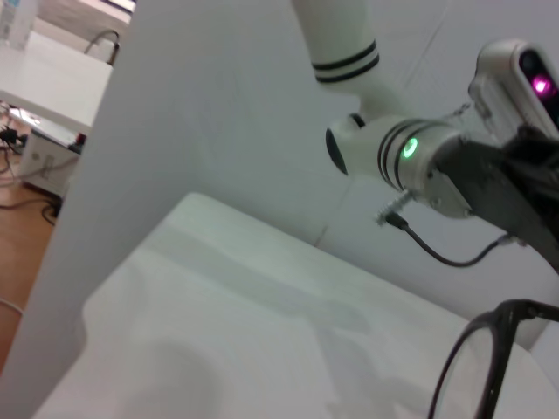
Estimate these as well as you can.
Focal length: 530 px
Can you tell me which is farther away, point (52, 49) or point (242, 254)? point (52, 49)
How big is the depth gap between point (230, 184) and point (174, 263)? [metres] ~0.219 m
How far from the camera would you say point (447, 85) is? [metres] ~0.735 m
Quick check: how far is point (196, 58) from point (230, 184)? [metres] ~0.187 m
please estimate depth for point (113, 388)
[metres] ~0.386 m
